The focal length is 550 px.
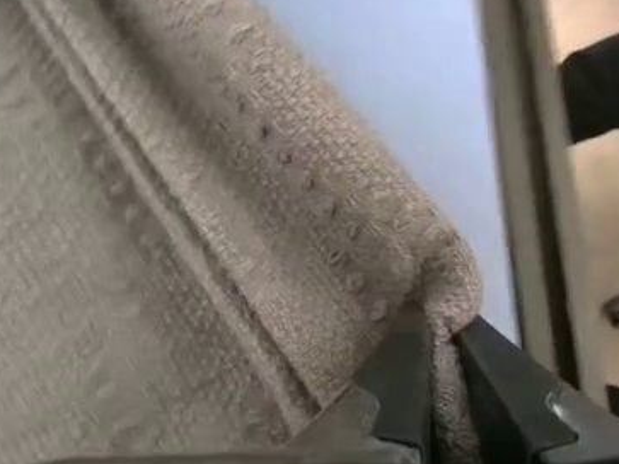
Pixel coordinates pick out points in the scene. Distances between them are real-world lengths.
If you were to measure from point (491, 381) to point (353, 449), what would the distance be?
25 mm

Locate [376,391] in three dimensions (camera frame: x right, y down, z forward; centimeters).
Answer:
(0.9, 2.1, 7.2)

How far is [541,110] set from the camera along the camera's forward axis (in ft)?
0.381

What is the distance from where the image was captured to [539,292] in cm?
11.1

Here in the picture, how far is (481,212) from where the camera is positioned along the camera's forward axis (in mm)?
113

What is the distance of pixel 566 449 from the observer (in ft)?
0.177

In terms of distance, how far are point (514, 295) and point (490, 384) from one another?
0.045 meters

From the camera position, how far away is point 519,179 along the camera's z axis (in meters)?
0.114

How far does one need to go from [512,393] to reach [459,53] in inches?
3.03

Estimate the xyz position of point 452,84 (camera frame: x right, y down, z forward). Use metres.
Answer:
(0.031, -0.032, 0.116)

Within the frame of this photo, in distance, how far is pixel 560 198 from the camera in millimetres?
114

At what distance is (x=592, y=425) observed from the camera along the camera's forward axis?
2.31 inches

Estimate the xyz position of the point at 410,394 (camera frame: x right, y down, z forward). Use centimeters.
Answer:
(1.3, 2.1, 7.0)

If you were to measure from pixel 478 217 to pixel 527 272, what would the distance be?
1.6 cm

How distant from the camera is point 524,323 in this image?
11.0 cm

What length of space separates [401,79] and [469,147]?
0.80 inches

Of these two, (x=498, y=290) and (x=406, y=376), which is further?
(x=498, y=290)

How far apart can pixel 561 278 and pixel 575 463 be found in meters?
0.073

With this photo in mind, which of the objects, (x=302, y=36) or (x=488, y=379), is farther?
(x=302, y=36)

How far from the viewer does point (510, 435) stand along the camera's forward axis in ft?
0.202
